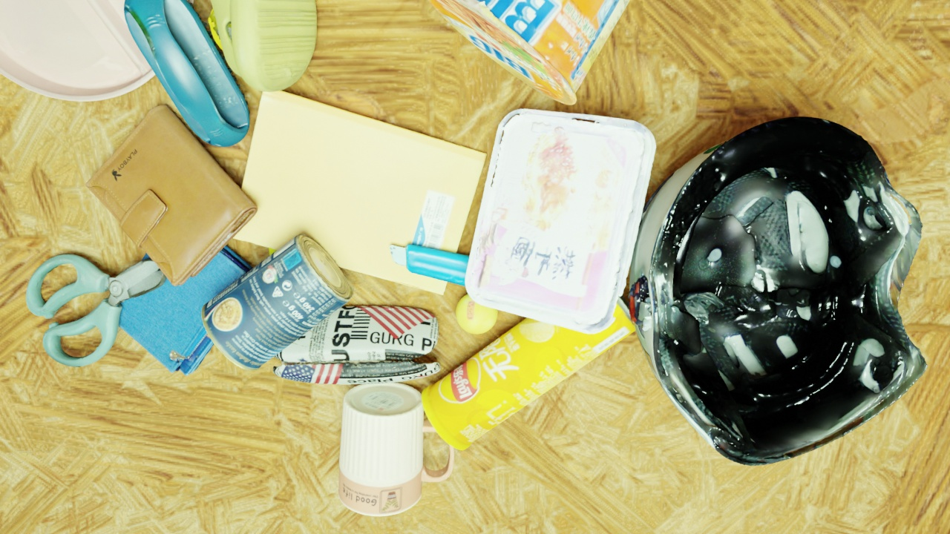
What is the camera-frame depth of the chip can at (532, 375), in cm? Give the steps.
Opposite edges: (435, 431), (620, 301)
True size parallel to the image plane: about 21.4 cm
Size in pixels = sqrt((620 - 435)^2 + (431 - 301)^2) = 226 px
Focal length: about 680 px
Depth = focal length * true size / size in pixels = 680 * 21.4 / 226 = 64.4 cm
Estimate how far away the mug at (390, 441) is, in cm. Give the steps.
Opposite edges: (396, 383), (396, 514)
True size parallel to the image plane: about 13.0 cm
Size in pixels = 514 - 383 = 131 px
Depth = focal length * true size / size in pixels = 680 * 13.0 / 131 = 67.5 cm
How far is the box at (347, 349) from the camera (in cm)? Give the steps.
Opposite edges: (274, 371), (439, 364)
True size parallel to the image plane: about 16.2 cm
Size in pixels = sqrt((439 - 274)^2 + (371 - 364)^2) = 165 px
Depth = focal length * true size / size in pixels = 680 * 16.2 / 165 = 66.8 cm
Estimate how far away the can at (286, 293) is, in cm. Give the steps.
Opposite edges: (216, 346), (333, 259)
True size parallel to the image plane: about 13.1 cm
Size in pixels = sqrt((333 - 216)^2 + (346 - 259)^2) = 146 px
Depth = focal length * true size / size in pixels = 680 * 13.1 / 146 = 61.0 cm
